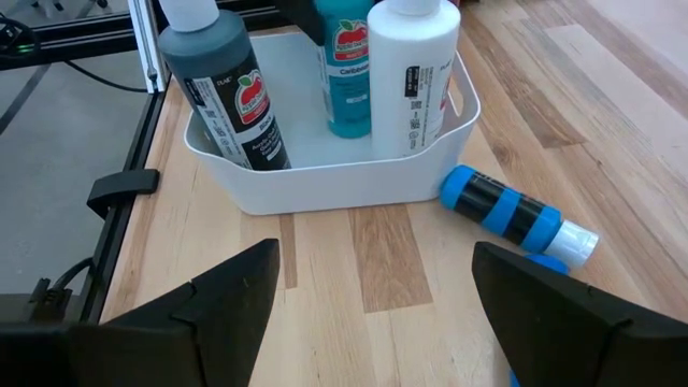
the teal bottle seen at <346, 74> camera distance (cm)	26.6
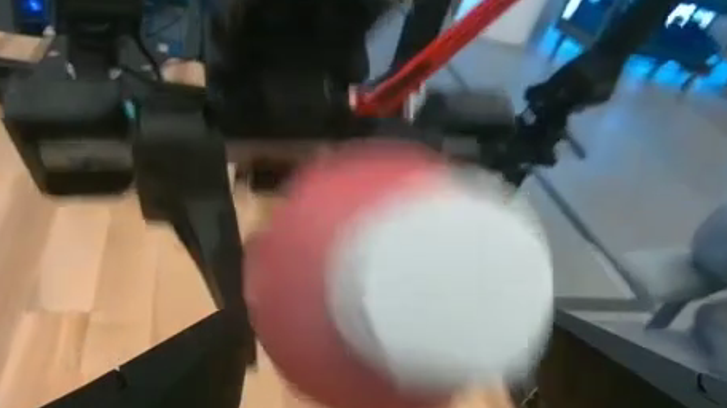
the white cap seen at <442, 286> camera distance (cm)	6.6
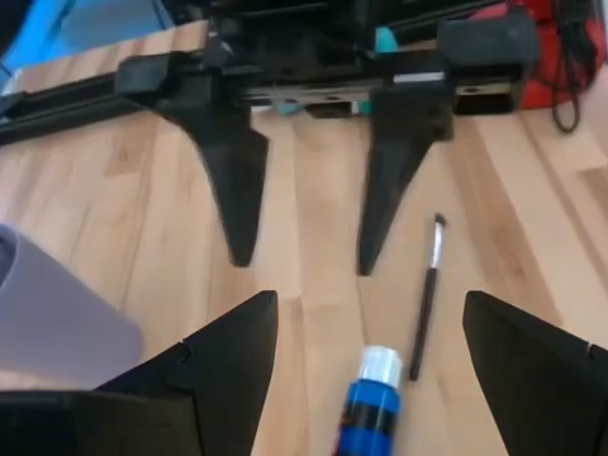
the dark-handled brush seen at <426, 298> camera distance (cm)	28.8
